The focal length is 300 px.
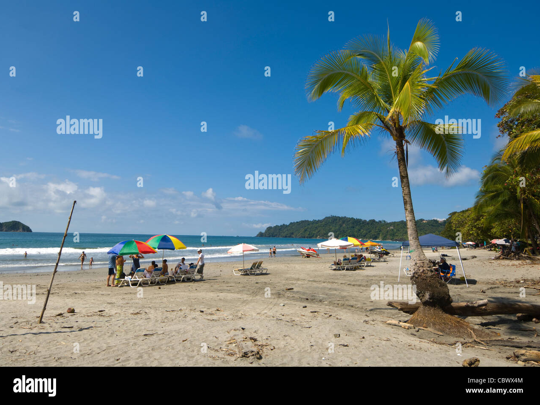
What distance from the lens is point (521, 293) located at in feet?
35.2

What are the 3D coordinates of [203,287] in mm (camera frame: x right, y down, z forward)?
(-3126, 3965, 13909)

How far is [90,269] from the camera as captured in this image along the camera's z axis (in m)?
24.8

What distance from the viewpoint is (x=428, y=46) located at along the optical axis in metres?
7.38

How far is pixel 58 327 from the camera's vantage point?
20.3 feet

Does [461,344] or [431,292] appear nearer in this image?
[461,344]

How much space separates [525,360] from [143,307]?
8887mm

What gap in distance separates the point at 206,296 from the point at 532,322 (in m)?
9.57

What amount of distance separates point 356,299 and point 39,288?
552 inches

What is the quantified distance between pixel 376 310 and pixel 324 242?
12596mm

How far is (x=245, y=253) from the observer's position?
52.1 metres

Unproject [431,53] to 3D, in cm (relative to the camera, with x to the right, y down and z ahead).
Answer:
(398, -369, 738)

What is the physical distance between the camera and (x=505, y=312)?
7.18 m

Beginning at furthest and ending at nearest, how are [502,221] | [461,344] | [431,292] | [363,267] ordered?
[502,221]
[363,267]
[431,292]
[461,344]

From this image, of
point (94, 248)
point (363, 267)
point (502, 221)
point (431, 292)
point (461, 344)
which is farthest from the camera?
point (94, 248)

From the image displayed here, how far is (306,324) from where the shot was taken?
6.79 m

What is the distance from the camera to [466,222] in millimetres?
47640

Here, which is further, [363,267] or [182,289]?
[363,267]

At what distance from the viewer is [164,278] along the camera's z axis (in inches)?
581

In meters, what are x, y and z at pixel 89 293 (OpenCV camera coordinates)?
(-7.27, 3.67, 11.94)

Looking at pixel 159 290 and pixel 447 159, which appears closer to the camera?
pixel 447 159

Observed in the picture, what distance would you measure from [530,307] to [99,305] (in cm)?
1172
